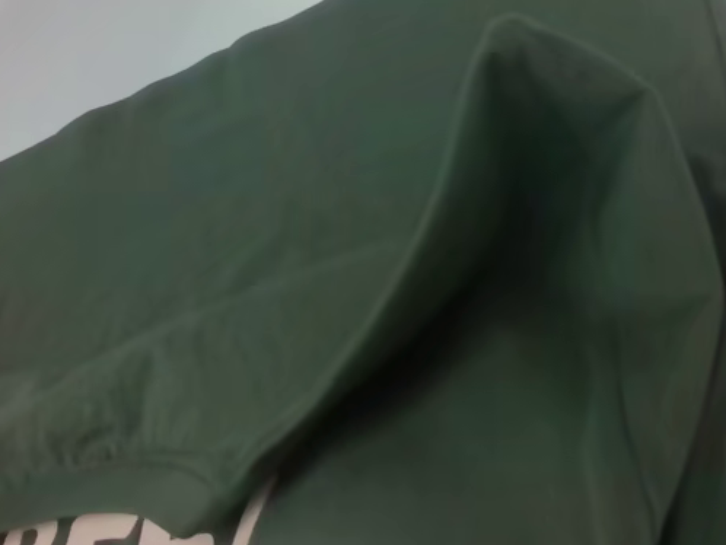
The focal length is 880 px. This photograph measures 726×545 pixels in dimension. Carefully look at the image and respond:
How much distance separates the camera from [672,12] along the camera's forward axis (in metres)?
0.349

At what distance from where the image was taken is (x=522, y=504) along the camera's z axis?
0.244 m

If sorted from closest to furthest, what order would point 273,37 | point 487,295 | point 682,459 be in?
point 682,459 < point 487,295 < point 273,37

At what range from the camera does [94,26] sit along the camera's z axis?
0.719 metres

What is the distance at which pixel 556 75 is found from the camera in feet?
0.845

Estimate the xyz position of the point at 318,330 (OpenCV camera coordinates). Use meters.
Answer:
(-0.017, 0.022, 0.333)

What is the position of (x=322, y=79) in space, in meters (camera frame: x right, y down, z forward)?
(-0.021, -0.101, 0.462)

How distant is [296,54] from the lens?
496 mm

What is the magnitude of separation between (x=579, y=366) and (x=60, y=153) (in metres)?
0.427

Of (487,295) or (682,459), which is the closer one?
(682,459)

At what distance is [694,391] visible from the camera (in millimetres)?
237

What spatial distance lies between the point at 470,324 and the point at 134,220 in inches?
9.55

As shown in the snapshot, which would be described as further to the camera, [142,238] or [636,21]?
[142,238]

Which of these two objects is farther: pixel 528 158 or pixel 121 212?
pixel 121 212

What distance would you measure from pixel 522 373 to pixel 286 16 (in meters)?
0.342

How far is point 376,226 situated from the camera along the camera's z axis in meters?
0.357

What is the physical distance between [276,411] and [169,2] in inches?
17.46

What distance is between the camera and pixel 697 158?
0.955ft

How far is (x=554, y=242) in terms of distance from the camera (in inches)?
11.38

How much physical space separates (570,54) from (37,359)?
302 millimetres

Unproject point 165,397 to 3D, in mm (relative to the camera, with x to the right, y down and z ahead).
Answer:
(-80, 50, 359)

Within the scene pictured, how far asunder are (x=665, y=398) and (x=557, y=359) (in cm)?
3.7

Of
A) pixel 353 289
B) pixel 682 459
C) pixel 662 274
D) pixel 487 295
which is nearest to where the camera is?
pixel 682 459
